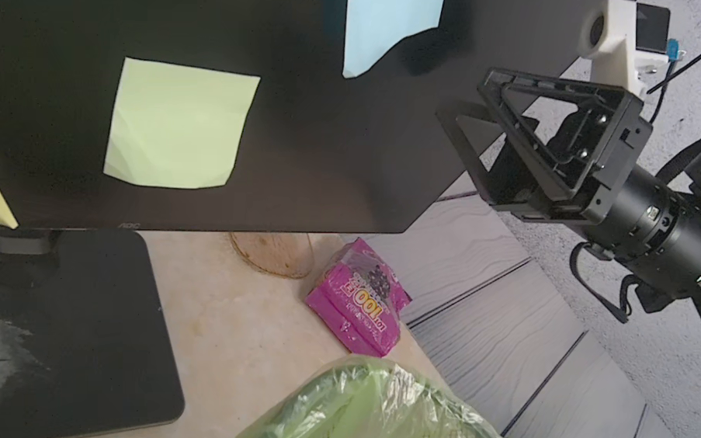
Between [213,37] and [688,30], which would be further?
[688,30]

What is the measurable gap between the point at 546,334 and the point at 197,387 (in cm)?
54.7

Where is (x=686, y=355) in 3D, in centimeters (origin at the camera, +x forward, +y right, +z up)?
(72.5, 45.8, -17.5)

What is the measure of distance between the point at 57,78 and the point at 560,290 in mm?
726

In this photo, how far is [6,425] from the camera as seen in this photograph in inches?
14.74

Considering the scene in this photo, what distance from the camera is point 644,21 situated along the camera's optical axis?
343 mm

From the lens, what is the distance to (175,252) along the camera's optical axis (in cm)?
59.4

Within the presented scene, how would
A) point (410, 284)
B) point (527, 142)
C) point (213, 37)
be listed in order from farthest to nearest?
point (410, 284)
point (527, 142)
point (213, 37)

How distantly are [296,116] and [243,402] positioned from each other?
321 millimetres

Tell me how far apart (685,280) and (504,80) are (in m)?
0.17

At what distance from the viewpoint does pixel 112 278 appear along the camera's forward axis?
0.50 m

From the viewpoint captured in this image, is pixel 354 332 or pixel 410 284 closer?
pixel 354 332

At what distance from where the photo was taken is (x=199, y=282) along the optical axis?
0.59 m

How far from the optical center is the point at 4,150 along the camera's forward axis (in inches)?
10.35

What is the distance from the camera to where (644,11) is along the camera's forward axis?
1.128 ft

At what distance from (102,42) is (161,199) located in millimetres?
124

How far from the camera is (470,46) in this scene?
0.37 metres

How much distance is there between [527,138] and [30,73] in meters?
0.26

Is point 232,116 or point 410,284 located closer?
point 232,116

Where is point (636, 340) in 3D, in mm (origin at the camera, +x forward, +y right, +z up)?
(755, 407, -163)

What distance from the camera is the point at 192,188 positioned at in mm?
347

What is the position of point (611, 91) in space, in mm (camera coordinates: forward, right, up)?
(304, 148, 68)

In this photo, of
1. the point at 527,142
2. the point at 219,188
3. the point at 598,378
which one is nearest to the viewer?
the point at 527,142
